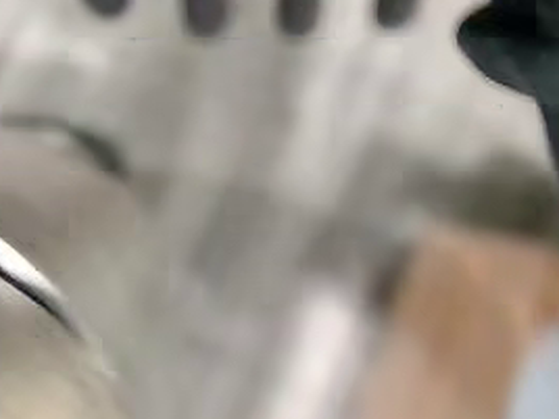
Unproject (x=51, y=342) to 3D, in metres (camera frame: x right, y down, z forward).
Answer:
(-0.052, 0.030, 0.142)

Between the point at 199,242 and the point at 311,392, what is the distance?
16.8 centimetres

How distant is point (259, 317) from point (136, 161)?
170mm

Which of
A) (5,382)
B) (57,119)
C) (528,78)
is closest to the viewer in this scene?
(528,78)

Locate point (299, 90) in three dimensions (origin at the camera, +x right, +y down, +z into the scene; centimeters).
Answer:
(1.7, -10.3, 53.7)

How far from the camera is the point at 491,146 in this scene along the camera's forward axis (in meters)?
0.604

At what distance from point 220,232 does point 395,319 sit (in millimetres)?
183

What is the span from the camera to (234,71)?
0.517 m

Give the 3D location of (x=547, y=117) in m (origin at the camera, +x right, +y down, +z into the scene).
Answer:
(0.034, -0.012, 0.084)

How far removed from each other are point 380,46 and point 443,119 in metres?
0.090

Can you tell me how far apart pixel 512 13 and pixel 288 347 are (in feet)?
1.648

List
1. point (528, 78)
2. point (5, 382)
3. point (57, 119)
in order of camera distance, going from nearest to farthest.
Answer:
point (528, 78), point (5, 382), point (57, 119)

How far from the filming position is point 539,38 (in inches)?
2.78

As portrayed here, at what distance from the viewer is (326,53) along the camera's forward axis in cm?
54.2

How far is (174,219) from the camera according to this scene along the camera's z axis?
20.20 inches

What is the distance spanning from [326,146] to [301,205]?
5.5cm

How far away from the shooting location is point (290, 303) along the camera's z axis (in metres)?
0.554

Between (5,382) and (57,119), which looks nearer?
(5,382)

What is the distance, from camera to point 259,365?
0.551 metres

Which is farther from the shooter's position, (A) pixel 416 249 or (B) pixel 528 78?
(A) pixel 416 249

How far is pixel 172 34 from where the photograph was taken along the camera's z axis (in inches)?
19.55

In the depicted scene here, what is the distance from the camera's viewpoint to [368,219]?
57.0cm
